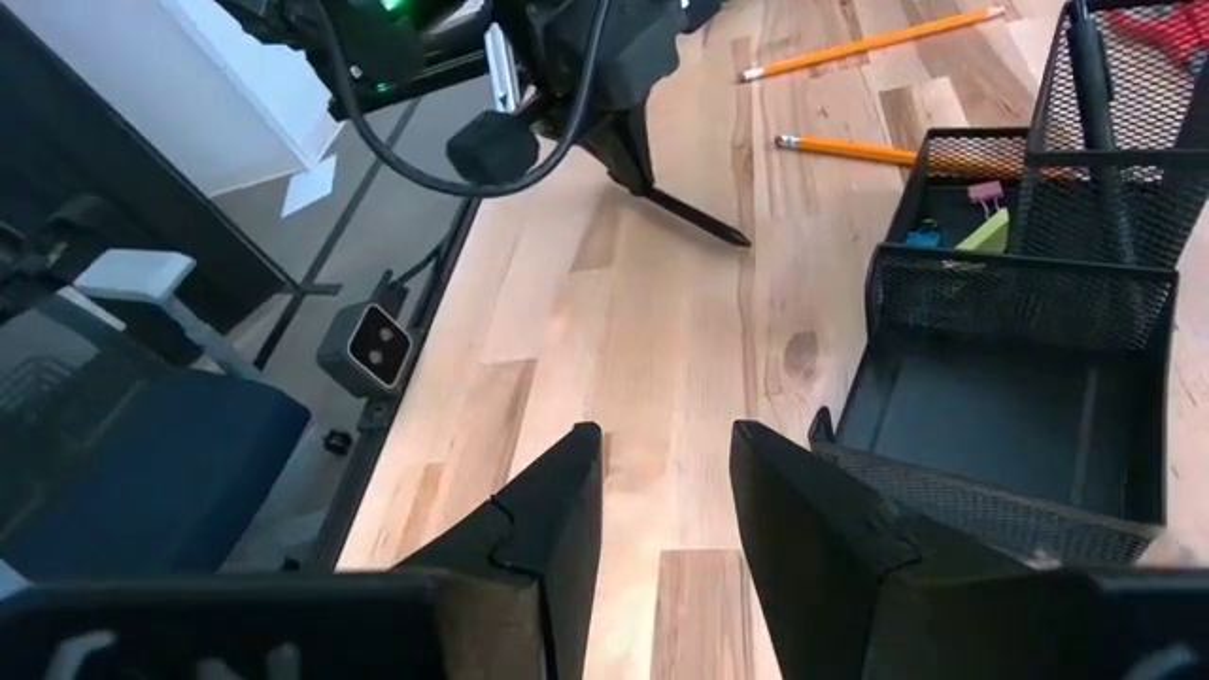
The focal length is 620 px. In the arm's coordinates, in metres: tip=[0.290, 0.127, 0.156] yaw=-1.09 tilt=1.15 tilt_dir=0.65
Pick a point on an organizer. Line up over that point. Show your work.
Organizer: pixel (1009, 390)
Where the gripper would land: below the picture
Error right in the picture: about 0.110 m
Error up in the picture: about 0.105 m
Picture right, in the arm's axes = (cos(yaw), sin(yaw)) = (cos(-1.09), sin(-1.09)) = (0.462, -0.887)
Picture up, in the arm's axes = (-sin(yaw), cos(yaw)) = (0.887, 0.462)
Move = error right * picture right + error up * picture up = 0.110 * (0.462, -0.887) + 0.105 * (0.887, 0.462) = (0.144, -0.049) m
New position = tip + move = (0.290, 0.127) + (0.144, -0.049) = (0.434, 0.078) m
Distance to move = sqrt(0.144^2 + (-0.049)^2) = 0.152 m
Already lined up (within 0.02 m)? 0.152 >= 0.02, so no
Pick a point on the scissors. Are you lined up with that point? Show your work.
Scissors: pixel (1177, 36)
Where the gripper would land: below the picture
Error right in the picture: about 0.278 m
Error up in the picture: about 0.307 m
Picture right, in the arm's axes = (cos(yaw), sin(yaw)) = (cos(-1.09), sin(-1.09)) = (0.462, -0.887)
Picture up, in the arm's axes = (-sin(yaw), cos(yaw)) = (0.887, 0.462)
Move = error right * picture right + error up * picture up = 0.278 * (0.462, -0.887) + 0.307 * (0.887, 0.462) = (0.401, -0.105) m
New position = tip + move = (0.290, 0.127) + (0.401, -0.105) = (0.691, 0.022) m
Distance to move = sqrt(0.401^2 + (-0.105)^2) = 0.415 m
Lined up (within 0.02 m)? 0.415 >= 0.02, so no
